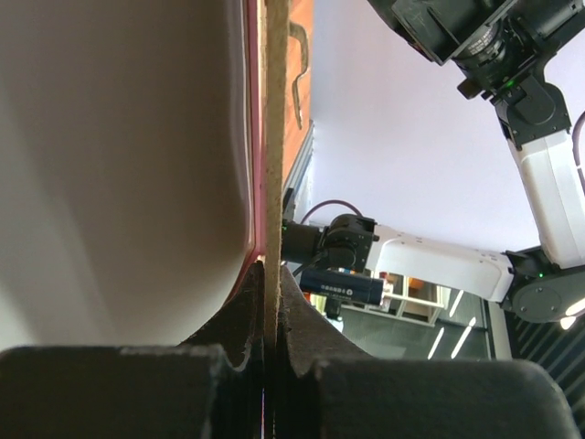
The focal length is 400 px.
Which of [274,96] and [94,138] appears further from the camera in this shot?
[94,138]

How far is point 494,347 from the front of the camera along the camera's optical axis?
4407 millimetres

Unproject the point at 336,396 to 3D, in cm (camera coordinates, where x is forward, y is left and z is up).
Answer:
(3.3, -0.4, -1.5)

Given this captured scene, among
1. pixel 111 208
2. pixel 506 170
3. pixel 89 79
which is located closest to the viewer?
pixel 89 79

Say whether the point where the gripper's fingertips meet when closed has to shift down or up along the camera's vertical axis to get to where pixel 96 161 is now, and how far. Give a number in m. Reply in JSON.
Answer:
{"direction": "up", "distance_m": 0.047}

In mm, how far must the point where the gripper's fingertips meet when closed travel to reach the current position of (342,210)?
832

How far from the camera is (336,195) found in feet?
3.13

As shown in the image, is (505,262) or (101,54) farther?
(505,262)

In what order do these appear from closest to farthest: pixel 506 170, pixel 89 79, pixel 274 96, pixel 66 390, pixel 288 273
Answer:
pixel 66 390 < pixel 274 96 < pixel 288 273 < pixel 89 79 < pixel 506 170

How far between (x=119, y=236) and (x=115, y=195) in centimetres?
2.4

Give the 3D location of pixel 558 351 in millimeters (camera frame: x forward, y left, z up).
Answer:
(3598, -2377, -1183)

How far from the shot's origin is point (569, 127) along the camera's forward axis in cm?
45.6

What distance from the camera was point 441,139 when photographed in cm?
80.1

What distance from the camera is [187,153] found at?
0.899 feet

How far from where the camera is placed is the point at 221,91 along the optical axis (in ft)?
1.02

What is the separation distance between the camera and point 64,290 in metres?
0.18

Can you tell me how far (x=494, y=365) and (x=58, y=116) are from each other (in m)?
0.18

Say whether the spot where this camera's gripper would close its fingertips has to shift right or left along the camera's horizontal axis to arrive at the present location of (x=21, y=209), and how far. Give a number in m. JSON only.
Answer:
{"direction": "left", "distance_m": 0.098}

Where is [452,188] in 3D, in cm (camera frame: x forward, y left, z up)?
(87.1, -34.6, 6.6)

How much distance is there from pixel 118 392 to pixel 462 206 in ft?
3.11

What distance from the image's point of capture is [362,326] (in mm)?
4710

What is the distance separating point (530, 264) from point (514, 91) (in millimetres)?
233

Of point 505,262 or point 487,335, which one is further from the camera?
point 487,335

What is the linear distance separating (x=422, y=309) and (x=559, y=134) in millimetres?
4394

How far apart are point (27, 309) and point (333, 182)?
807 millimetres

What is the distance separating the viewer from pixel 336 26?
0.70 metres

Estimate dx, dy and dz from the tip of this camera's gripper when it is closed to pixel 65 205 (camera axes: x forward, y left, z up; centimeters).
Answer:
(2.3, 9.3, 2.5)
